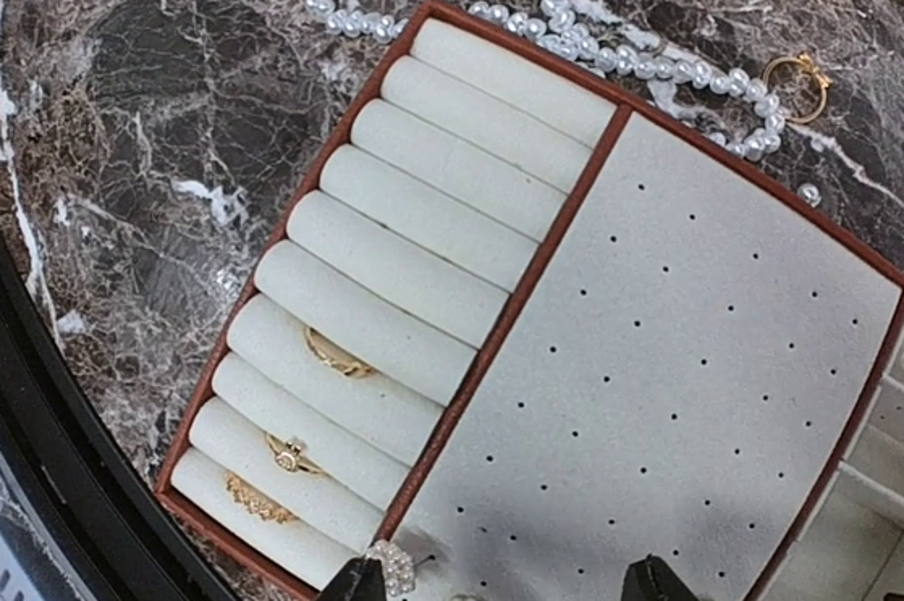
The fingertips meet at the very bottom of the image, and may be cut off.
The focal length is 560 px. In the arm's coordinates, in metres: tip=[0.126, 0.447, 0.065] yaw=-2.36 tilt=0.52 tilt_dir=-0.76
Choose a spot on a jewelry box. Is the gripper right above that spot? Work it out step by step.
Jewelry box: pixel (540, 344)
Spot straight below the gripper: (507, 535)
Offset right in the picture ≈ 0.008 m
Offset up in the picture ≈ 0.045 m
Picture right, in the arm's axes = (cos(yaw), sin(yaw)) = (cos(-2.36), sin(-2.36)) = (-0.710, -0.704)
Picture up, in the arm's axes = (-sin(yaw), cos(yaw)) = (0.704, -0.710)
Move = offset right × picture right + offset up × picture up = 0.008 × (-0.710, -0.704) + 0.045 × (0.704, -0.710) = (0.026, -0.038) m
New position = tip + move = (0.126, 0.447) + (0.026, -0.038) = (0.152, 0.409) m
Length of the move = √(0.026² + (-0.038)²) = 0.046 m
Lined up (within 0.02 m)? 0.046 ≥ 0.02, so no
